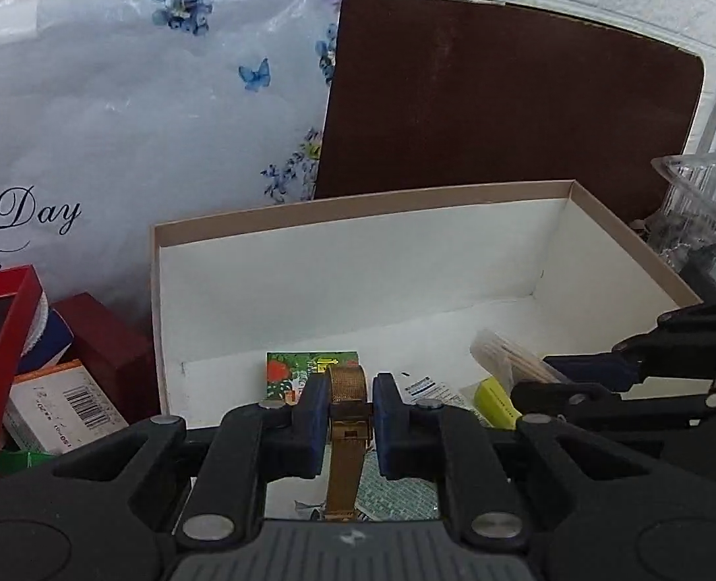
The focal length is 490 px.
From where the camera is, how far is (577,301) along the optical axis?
14.40 inches

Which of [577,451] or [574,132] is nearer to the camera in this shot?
[577,451]

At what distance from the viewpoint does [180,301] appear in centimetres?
28.6

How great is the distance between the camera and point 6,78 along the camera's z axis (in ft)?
0.614

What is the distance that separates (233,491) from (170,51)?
0.234m

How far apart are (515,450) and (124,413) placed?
23.3cm

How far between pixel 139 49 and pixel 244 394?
0.727 feet

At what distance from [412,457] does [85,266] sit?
0.266 m

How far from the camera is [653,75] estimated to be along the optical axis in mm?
405

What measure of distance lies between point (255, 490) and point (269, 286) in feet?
0.789

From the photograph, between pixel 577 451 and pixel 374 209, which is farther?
pixel 374 209

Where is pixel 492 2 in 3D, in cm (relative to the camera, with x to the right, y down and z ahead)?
(9.4, -19.7, 28.8)

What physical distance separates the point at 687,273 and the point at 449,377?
30.9 cm

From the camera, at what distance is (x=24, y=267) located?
0.707 feet

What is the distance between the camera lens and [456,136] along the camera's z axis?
0.348m

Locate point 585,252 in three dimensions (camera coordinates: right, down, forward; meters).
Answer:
(0.174, -0.027, 0.346)

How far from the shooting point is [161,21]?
0.690ft

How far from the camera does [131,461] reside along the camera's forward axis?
0.248ft

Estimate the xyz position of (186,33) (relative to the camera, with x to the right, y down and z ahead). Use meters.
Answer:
(-0.090, -0.134, 0.221)

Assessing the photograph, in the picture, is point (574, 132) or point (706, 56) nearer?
point (574, 132)

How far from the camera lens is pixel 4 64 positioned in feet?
0.596

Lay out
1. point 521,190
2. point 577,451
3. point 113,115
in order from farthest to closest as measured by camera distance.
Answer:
point 521,190, point 113,115, point 577,451

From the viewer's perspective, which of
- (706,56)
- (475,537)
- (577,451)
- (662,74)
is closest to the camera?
(475,537)
